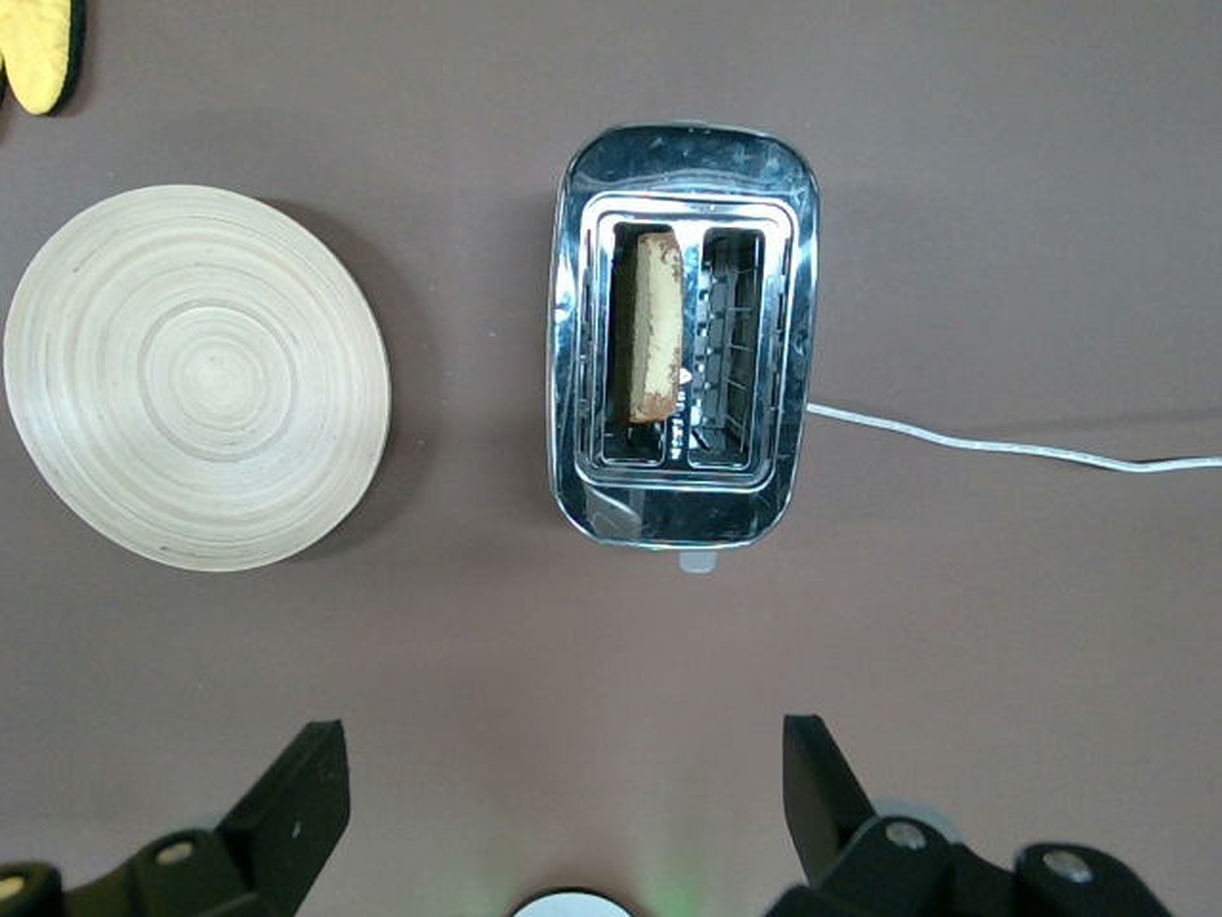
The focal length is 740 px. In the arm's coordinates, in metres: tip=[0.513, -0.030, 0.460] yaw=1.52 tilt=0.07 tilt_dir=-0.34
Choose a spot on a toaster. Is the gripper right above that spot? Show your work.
Toaster: at (684, 249)
Where the gripper would land: (602, 475)
Gap right in the image ≈ 0.049 m
Gap up in the image ≈ 0.132 m
Image right, in the arm's axes = (cos(yaw), sin(yaw)) = (cos(1.52), sin(1.52)) = (0.051, 0.999)
Image up, in the arm's axes = (-sin(yaw), cos(yaw)) = (-0.999, 0.051)
Move = gap right × image right + gap up × image up = 0.049 × (0.051, 0.999) + 0.132 × (-0.999, 0.051) = (-0.129, 0.056) m
New position = tip + move = (0.513, -0.030) + (-0.129, 0.056) = (0.384, 0.026) m
Distance to move = √((-0.129)² + 0.056²) = 0.141 m
Lined up (within 0.02 m)? 0.141 ≥ 0.02, so no
